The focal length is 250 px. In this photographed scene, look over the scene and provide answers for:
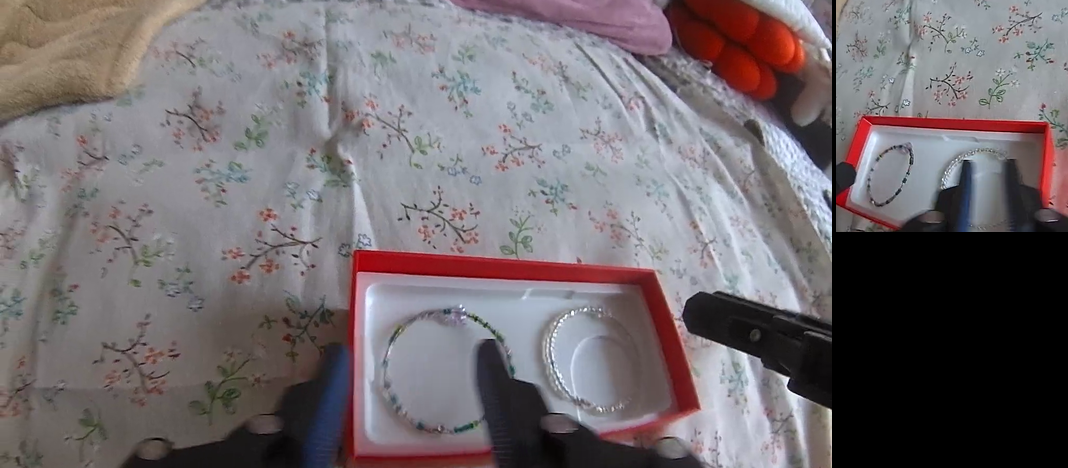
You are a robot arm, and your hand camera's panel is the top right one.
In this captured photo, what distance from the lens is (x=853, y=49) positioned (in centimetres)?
41.4

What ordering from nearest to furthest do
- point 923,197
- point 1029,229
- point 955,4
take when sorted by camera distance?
point 1029,229, point 923,197, point 955,4

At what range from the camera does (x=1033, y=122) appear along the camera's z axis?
166 mm

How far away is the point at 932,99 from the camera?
28.8 cm

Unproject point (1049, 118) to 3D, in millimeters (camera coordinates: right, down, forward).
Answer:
(88, 2, 218)

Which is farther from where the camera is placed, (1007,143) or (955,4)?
(955,4)

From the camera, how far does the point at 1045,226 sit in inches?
2.87

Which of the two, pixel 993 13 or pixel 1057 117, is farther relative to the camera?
pixel 993 13

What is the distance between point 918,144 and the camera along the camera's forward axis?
0.225 meters

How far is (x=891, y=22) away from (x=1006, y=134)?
276mm

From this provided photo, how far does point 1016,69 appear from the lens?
9.94 inches

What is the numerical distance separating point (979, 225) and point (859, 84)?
0.277 metres

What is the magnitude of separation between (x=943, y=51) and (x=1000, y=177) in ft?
0.627

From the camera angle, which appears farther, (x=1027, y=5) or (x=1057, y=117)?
(x=1027, y=5)

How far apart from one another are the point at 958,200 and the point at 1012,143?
97mm

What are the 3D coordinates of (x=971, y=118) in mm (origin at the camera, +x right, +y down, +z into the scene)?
(20, 2, 254)

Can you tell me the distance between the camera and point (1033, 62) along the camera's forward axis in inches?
9.67

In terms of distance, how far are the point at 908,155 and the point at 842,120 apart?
172mm

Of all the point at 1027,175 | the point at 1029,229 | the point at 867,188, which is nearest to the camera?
the point at 1029,229

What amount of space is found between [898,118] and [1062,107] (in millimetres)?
150

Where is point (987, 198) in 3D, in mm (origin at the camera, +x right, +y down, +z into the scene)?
(26, 62, 180)

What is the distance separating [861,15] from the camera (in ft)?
1.378

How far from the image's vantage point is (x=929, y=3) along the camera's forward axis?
1.112ft
